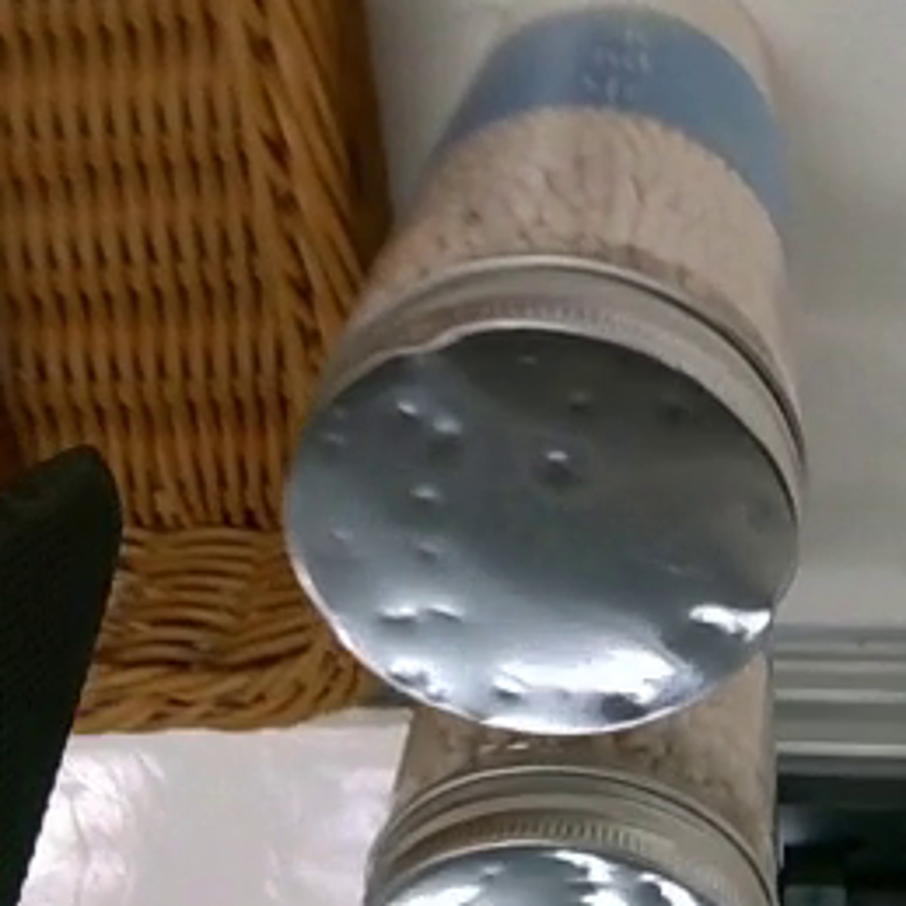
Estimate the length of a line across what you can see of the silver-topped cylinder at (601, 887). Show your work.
True size ≈ 5.5 cm
Opposite edges: (365, 900), (774, 879)
Size in the image = √((774 - 365)² + (900 - 879)²) = 410 px
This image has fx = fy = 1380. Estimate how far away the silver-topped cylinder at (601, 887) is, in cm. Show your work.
Distance from the camera = focal length × true size / size in the image = 1380 × 5.5 / 410 = 18.5 cm
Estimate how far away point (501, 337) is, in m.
0.140
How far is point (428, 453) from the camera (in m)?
0.145
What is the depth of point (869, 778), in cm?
36.1
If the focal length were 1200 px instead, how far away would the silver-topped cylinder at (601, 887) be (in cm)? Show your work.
Distance from the camera = focal length × true size / size in the image = 1200 × 5.5 / 410 = 16.1 cm
